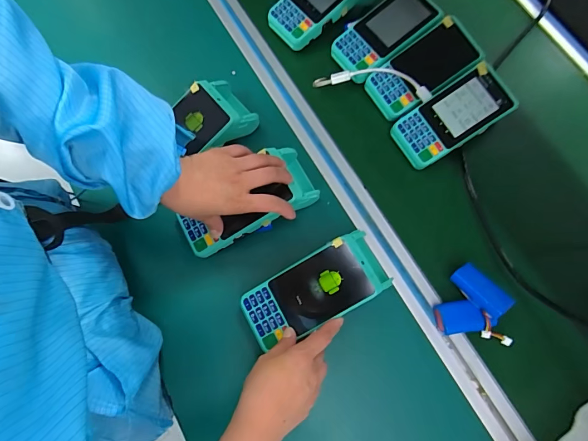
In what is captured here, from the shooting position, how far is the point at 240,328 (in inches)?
16.46

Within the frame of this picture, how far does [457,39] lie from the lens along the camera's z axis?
18.59 inches

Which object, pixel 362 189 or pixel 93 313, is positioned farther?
pixel 362 189

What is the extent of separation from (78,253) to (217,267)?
0.154 m

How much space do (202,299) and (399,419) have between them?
27.5 centimetres

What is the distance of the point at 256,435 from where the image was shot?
10.71 inches

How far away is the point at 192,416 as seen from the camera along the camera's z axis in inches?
15.20

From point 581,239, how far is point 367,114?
0.342m

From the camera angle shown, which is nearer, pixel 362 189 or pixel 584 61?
pixel 362 189

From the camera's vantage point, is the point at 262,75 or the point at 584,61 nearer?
the point at 262,75

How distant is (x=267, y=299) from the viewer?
1.279ft

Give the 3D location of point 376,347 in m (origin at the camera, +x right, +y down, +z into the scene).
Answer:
(0.104, 0.160, 0.434)

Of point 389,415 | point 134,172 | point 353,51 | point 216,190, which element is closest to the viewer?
point 134,172

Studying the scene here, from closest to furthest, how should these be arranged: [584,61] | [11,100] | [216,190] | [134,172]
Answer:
1. [11,100]
2. [134,172]
3. [216,190]
4. [584,61]

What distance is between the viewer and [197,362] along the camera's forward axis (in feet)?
1.336

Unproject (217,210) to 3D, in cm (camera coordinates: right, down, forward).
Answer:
(-7.6, -1.0, 34.4)

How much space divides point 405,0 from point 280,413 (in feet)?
1.785

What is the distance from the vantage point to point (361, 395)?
0.424 metres

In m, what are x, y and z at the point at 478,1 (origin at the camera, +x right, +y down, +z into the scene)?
(0.320, -0.380, 0.598)

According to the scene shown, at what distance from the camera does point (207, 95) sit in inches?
16.89

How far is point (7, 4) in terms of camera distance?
0.235 meters

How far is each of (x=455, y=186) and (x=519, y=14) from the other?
0.353 meters

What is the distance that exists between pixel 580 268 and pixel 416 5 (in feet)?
1.402
